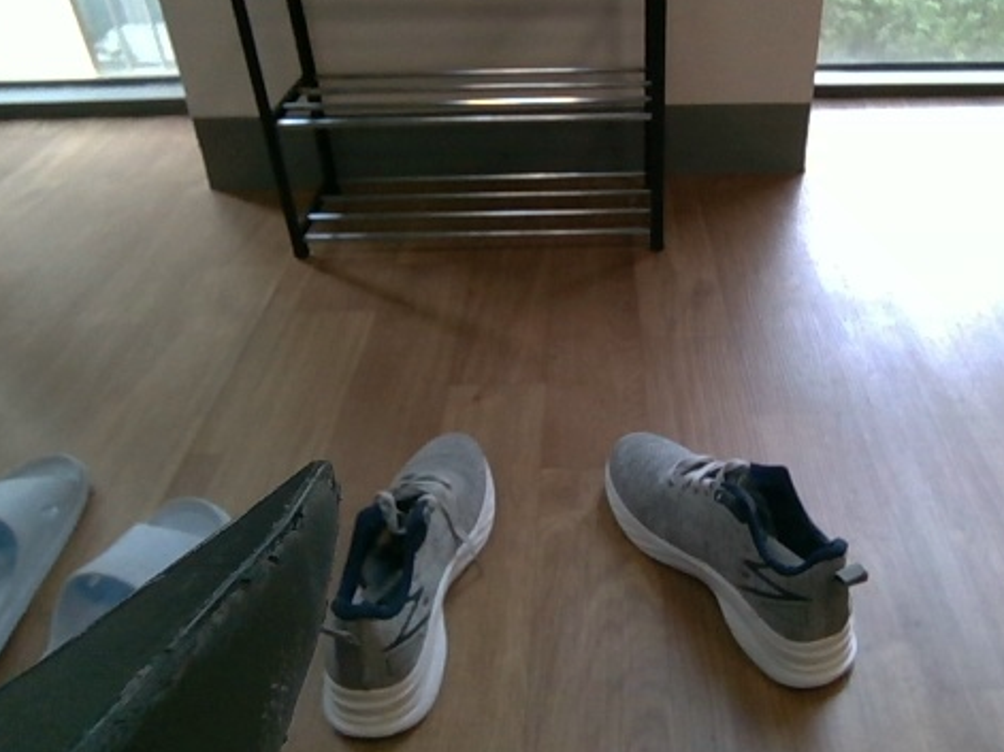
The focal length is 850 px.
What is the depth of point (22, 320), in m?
1.012
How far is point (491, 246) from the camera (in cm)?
116.7
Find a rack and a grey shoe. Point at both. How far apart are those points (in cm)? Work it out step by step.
Rack: at (320, 109), depth ≈ 127.9 cm
Grey shoe: at (730, 525), depth ≈ 64.3 cm
Gap across the image ≈ 70.8 cm
Depth gap = 127.9 - 64.3 = 63.6 cm
Total distance = sqrt(gap across the image^2 + depth gap^2) = sqrt(70.8^2 + 63.6^2) = 95.2 cm
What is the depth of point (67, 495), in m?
0.744
